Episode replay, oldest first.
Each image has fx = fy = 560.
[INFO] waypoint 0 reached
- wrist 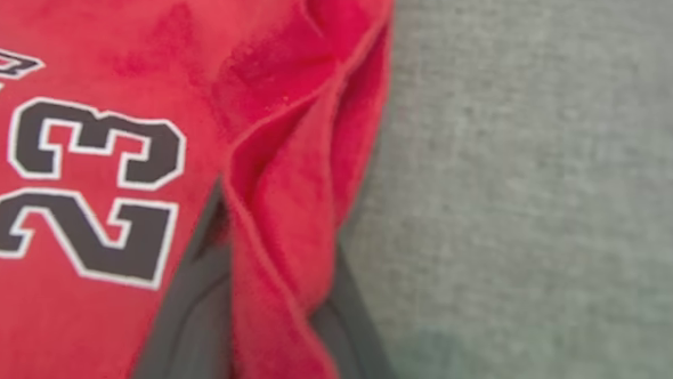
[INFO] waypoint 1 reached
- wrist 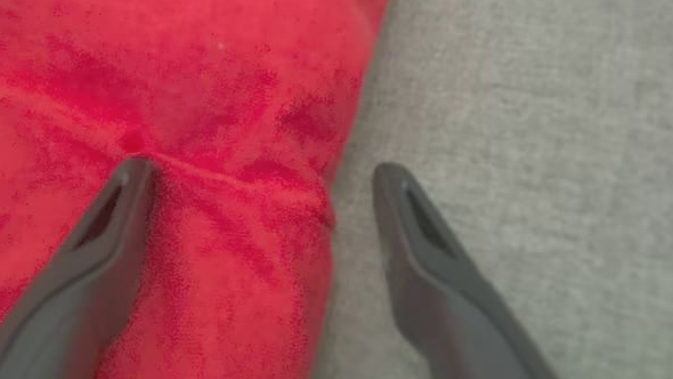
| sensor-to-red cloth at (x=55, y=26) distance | 9.7 cm |
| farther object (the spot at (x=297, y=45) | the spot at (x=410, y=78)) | the spot at (x=410, y=78) |
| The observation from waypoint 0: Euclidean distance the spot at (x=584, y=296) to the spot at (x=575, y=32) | 4.8 cm |
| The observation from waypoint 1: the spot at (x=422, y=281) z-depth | 8.5 cm |
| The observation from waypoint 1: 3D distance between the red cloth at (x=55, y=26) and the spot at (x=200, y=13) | 2.8 cm |
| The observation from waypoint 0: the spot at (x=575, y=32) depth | 10.4 cm |
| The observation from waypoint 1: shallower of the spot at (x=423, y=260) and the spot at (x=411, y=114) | the spot at (x=423, y=260) |
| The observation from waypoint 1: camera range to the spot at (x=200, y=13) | 9.9 cm |
